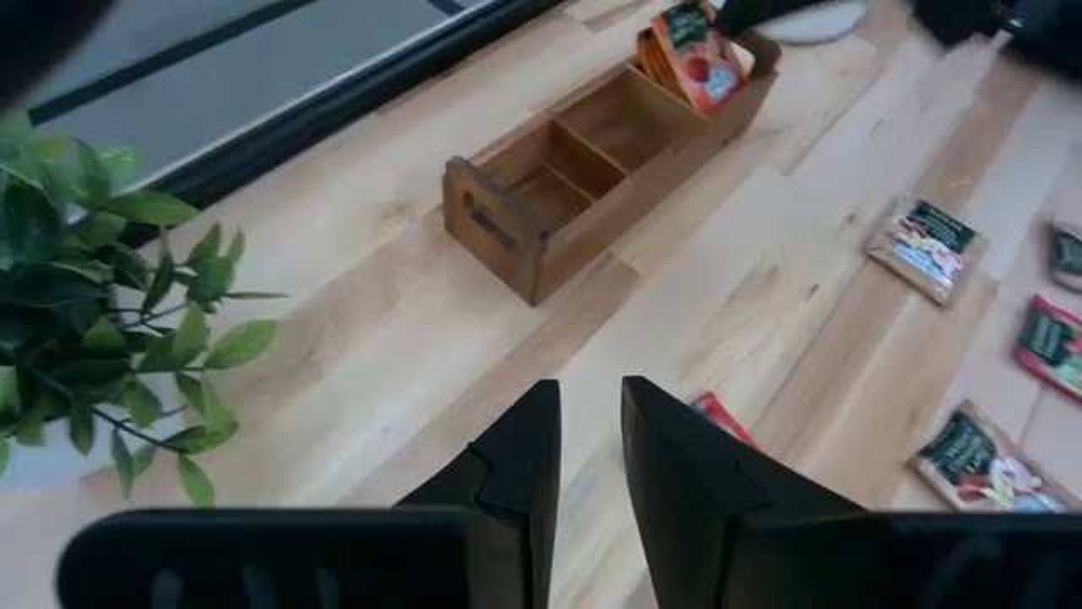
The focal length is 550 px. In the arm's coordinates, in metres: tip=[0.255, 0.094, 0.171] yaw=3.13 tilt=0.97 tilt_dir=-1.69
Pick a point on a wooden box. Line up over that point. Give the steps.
Wooden box: pixel (550, 193)
Going straight down, the gripper lands at: (511, 566)
Gap right in the image ≈ 0.016 m
Gap up in the image ≈ 0.218 m
Image right, in the arm's axes = (cos(yaw), sin(yaw)) = (cos(3.13), sin(3.13)) = (-1.000, 0.012)
Image up, in the arm's axes = (-sin(yaw), cos(yaw)) = (-0.012, -1.000)
Move = gap right · image right + gap up · image up = 0.016 · (-1.000, 0.012) + 0.218 · (-0.012, -1.000) = (-0.019, -0.218) m
New position = tip + move = (0.255, 0.094) + (-0.019, -0.218) = (0.236, -0.124) m
Distance to move = √((-0.019)² + (-0.218)²) = 0.219 m
Already lined up (within 0.02 m)? 0.219 ≥ 0.02, so no
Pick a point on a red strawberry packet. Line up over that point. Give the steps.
Red strawberry packet: pixel (1050, 337)
Going straight down, the gripper lands at: (511, 566)
Gap right in the image ≈ 0.337 m
Gap up in the image ≈ 0.135 m
Image right, in the arm's axes = (cos(yaw), sin(yaw)) = (cos(3.13), sin(3.13)) = (-1.000, 0.012)
Image up, in the arm's axes = (-sin(yaw), cos(yaw)) = (-0.012, -1.000)
Move = gap right · image right + gap up · image up = 0.337 · (-1.000, 0.012) + 0.135 · (-0.012, -1.000) = (-0.339, -0.131) m
New position = tip + move = (0.255, 0.094) + (-0.339, -0.131) = (-0.084, -0.037) m
Distance to move = √((-0.339)² + (-0.131)²) = 0.363 m
Already lined up (within 0.02 m)? 0.363 ≥ 0.02, so no
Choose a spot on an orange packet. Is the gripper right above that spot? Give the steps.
Orange packet: pixel (712, 76)
Going straight down, the gripper lands at: (511, 566)
Gap right in the image ≈ 0.121 m
Gap up in the image ≈ 0.293 m
Image right, in the arm's axes = (cos(yaw), sin(yaw)) = (cos(3.13), sin(3.13)) = (-1.000, 0.012)
Image up, in the arm's axes = (-sin(yaw), cos(yaw)) = (-0.012, -1.000)
Move = gap right · image right + gap up · image up = 0.121 · (-1.000, 0.012) + 0.293 · (-0.012, -1.000) = (-0.125, -0.292) m
New position = tip + move = (0.255, 0.094) + (-0.125, -0.292) = (0.130, -0.198) m
Distance to move = √((-0.125)² + (-0.292)²) = 0.318 m
Lined up (within 0.02 m)? 0.318 ≥ 0.02, so no
